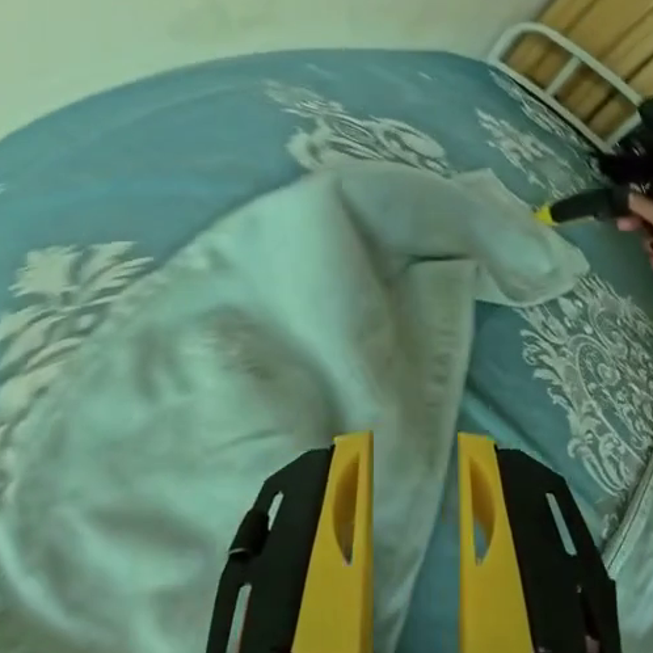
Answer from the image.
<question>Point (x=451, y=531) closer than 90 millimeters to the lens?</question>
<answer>no</answer>
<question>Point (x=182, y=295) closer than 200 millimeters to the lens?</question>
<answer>no</answer>
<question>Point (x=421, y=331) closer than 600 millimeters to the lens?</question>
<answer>yes</answer>
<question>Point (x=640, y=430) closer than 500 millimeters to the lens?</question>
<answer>yes</answer>
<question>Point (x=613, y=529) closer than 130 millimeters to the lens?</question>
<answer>no</answer>
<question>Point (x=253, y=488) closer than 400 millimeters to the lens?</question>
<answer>yes</answer>
